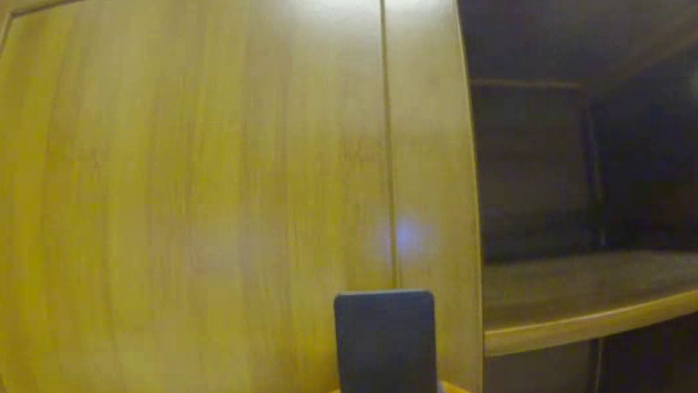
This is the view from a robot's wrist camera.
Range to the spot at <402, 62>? It's about 0.164 m away.
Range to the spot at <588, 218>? It's about 0.483 m away.
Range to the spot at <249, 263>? It's about 0.165 m away.
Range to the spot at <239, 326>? It's about 0.162 m away.
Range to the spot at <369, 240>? It's about 0.162 m away.
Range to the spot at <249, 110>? It's about 0.170 m away.
